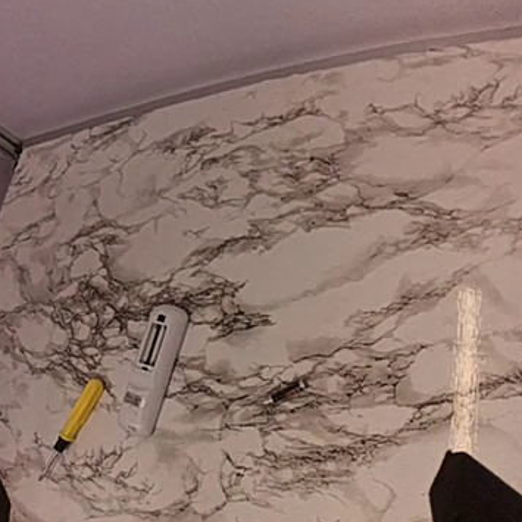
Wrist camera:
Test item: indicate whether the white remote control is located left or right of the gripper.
Left
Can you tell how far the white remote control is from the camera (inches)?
20 inches
